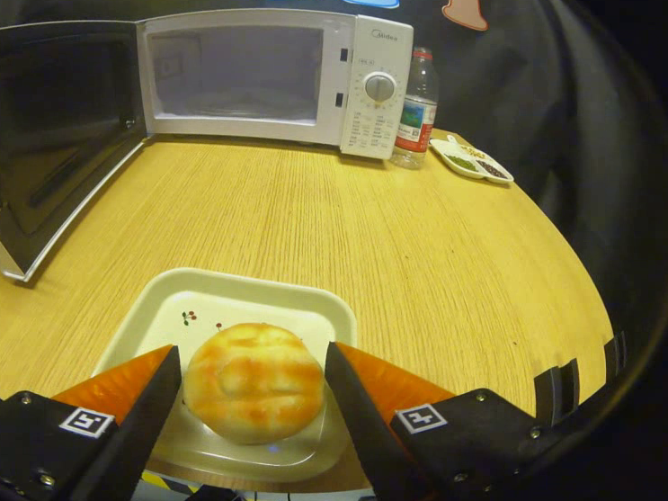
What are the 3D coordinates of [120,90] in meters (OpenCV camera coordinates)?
(-0.271, -0.254, 0.263)

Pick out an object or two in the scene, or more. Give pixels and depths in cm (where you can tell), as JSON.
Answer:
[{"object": "wooden table", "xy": [389, 243], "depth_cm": 29.2}, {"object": "microwave", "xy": [282, 80], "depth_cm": 33.7}, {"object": "water bottle", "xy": [416, 111]}, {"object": "pale square plate", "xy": [209, 295], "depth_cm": 19.8}, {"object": "golden bun", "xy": [252, 381], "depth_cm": 11.8}]

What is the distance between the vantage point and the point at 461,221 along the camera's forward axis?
350 mm

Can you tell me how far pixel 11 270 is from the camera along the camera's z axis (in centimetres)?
13.3

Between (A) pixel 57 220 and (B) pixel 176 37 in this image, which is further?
(B) pixel 176 37

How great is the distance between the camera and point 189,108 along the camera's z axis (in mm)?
361

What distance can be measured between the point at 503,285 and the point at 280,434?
264mm

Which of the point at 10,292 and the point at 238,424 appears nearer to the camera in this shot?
the point at 238,424

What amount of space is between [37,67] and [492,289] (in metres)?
0.491

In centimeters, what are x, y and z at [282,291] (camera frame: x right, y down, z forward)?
(-3.4, 3.3, 19.9)

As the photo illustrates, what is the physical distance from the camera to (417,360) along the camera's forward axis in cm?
19.5

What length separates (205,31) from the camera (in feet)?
0.853

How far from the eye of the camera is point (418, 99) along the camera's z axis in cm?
36.2

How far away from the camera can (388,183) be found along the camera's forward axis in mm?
392

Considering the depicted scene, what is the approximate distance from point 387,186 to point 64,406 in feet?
1.315

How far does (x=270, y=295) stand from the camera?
200mm

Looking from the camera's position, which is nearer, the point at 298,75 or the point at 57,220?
the point at 57,220

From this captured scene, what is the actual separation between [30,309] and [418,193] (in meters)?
0.459
